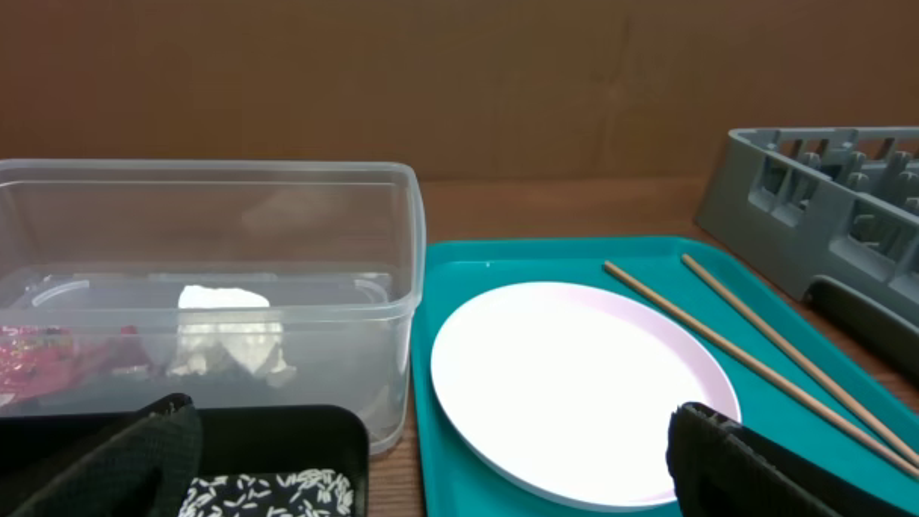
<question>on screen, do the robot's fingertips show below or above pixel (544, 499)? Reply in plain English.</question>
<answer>The robot's fingertips appear above pixel (544, 499) in the image.</answer>
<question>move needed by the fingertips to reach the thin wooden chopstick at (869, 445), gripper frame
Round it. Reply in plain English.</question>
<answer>Move the gripper 0.26 metres to the right, 0.16 metres down and 0.14 metres forward.</answer>
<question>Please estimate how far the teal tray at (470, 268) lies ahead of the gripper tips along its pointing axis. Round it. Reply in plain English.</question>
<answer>The teal tray at (470, 268) is 0.32 metres ahead.</answer>
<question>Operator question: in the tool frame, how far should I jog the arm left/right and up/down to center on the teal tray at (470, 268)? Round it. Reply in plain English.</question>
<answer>To center the teal tray at (470, 268) on the tool axis, the gripper moves 0.03 metres to the right and 0.14 metres down.</answer>
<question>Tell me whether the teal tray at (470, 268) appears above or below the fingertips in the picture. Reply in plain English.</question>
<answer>In the picture, the teal tray at (470, 268) is above the fingertips.</answer>
